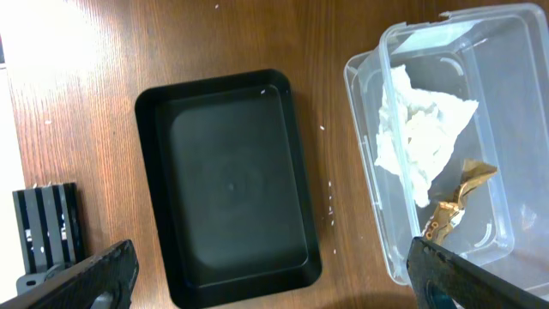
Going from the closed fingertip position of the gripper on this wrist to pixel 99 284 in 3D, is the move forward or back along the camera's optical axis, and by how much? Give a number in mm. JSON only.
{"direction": "back", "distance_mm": 20}

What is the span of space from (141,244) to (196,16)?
31.0cm

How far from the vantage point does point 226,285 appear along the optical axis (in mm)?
373

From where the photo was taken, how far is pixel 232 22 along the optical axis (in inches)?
14.80

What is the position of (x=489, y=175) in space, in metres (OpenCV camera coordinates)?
(0.281, 0.027, 0.362)

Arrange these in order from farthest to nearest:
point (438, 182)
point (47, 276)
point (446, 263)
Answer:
point (438, 182) → point (47, 276) → point (446, 263)

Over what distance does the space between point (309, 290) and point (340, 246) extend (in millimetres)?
73

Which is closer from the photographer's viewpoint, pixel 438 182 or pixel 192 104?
pixel 192 104

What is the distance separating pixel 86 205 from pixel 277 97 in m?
0.287

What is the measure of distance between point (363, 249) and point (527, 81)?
0.287m

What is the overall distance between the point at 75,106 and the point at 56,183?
101 millimetres

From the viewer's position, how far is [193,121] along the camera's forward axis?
37.2cm

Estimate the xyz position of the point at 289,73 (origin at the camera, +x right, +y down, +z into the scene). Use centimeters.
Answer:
(1.9, -11.2, 38.2)

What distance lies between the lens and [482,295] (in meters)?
0.063

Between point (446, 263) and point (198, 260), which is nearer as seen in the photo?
point (446, 263)

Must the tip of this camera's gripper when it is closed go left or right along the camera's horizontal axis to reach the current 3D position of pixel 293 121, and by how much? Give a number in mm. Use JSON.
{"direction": "right", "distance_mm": 25}

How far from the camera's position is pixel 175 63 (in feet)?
1.210

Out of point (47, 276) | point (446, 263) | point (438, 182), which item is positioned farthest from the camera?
point (438, 182)

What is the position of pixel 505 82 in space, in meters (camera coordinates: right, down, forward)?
(0.296, -0.093, 0.354)

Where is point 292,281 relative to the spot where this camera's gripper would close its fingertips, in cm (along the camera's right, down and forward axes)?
(2.4, 13.5, 27.7)

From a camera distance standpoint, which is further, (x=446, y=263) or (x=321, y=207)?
(x=321, y=207)

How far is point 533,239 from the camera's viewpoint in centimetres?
35.8

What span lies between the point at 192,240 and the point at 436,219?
327mm

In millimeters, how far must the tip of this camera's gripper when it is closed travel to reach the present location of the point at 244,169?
285

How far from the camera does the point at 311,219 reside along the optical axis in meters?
0.374

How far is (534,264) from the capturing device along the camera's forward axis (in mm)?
349

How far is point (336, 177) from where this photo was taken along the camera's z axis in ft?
1.269
